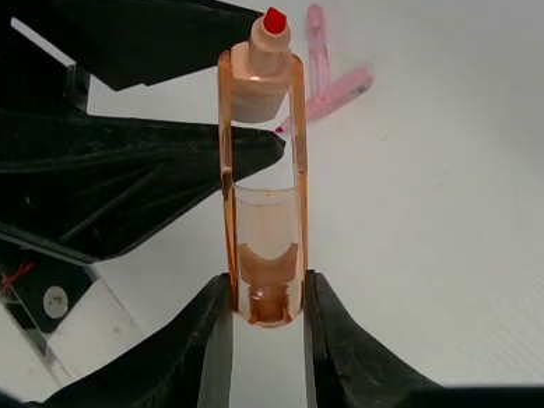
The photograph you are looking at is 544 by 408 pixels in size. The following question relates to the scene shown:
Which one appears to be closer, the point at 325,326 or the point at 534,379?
the point at 325,326

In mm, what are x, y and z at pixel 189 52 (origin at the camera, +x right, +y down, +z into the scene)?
(-31, -57, 210)

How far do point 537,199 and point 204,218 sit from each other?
0.25 m

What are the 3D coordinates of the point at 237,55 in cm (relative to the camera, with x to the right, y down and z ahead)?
(-1.0, -4.4, 16.6)

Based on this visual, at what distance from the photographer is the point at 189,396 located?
0.230 feet

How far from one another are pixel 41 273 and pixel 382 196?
33.5 cm

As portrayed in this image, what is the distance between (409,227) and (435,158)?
0.05 meters

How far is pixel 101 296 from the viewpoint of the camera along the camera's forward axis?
49.8 centimetres

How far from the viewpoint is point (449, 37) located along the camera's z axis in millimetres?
380

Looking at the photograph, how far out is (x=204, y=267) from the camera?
452 millimetres

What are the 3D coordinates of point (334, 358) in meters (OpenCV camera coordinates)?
(0.010, 0.024, 0.086)

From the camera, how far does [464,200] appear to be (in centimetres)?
36.6

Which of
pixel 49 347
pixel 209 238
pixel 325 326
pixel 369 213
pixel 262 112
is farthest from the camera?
pixel 49 347

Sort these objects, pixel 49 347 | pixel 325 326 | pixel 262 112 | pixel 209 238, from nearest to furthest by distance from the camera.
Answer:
pixel 325 326, pixel 262 112, pixel 209 238, pixel 49 347

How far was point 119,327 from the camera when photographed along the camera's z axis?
0.49 metres

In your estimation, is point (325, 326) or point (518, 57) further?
point (518, 57)

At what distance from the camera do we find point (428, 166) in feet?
1.24

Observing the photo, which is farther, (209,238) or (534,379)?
(209,238)

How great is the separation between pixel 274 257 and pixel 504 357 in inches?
10.20

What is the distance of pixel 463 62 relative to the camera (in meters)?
0.37

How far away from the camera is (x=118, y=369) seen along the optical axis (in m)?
0.08

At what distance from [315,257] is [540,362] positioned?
6.51 inches

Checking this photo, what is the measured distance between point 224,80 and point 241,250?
0.173 feet
